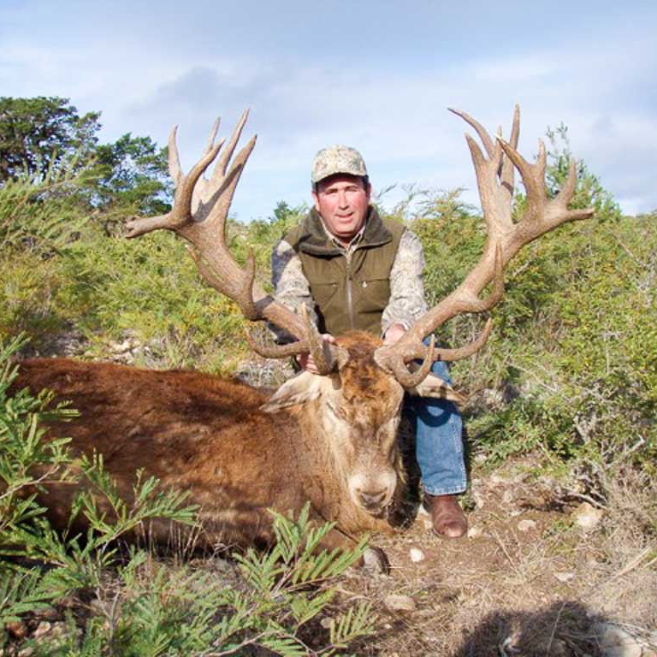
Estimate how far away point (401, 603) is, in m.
3.76
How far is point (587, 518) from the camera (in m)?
4.45
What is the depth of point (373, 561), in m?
4.20
